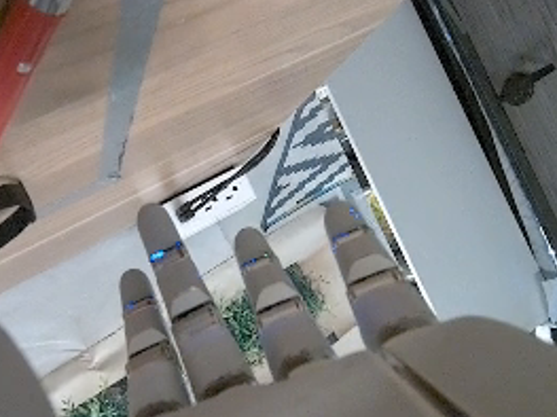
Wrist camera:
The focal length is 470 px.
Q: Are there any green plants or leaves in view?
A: Yes, behind the fingers.
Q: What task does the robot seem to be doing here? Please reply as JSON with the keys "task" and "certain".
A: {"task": "holding its open hand near the edge of a wooden surface, possibly about to reach for something", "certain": false}
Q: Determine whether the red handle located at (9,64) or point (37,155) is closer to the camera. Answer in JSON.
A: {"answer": "red handle located at (9,64)"}
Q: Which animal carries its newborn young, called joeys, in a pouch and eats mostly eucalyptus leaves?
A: That animal is the koala.
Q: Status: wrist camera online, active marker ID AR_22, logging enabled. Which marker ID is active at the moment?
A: The active marker ID is AR_22.
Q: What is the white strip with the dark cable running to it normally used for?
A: It looks like a power strip, which is normally used to plug in several electrical devices.
